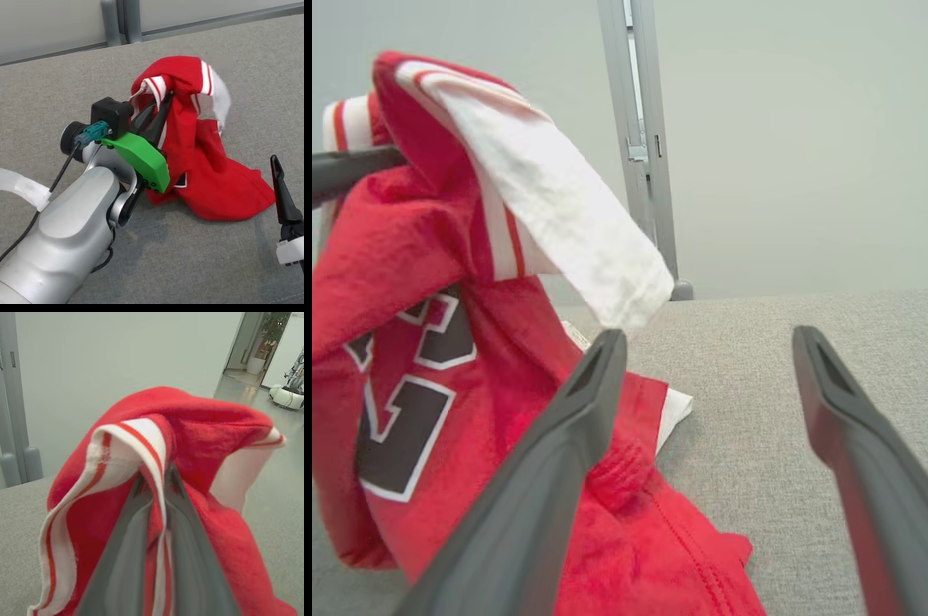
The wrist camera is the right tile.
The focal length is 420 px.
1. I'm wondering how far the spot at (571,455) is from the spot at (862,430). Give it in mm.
About 53 mm.
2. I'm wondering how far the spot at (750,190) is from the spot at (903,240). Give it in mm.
About 288 mm.
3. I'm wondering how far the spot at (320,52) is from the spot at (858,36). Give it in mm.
About 728 mm.
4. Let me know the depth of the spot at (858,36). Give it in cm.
About 52.4 cm.
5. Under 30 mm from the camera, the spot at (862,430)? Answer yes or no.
No.
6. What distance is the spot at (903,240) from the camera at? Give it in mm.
About 659 mm.
